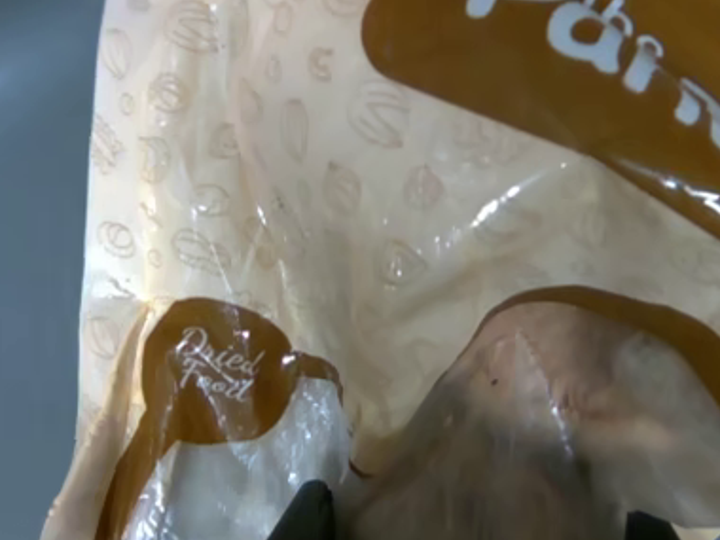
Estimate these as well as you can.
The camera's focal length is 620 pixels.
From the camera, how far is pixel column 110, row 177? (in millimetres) 105 millimetres
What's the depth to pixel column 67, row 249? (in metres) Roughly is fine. 0.11 metres
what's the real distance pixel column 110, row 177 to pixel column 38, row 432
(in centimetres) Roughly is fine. 4 centimetres
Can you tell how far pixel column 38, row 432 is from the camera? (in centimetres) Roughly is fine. 11 centimetres
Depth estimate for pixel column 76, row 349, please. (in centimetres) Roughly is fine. 11 centimetres
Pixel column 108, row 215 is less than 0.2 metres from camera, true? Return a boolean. true
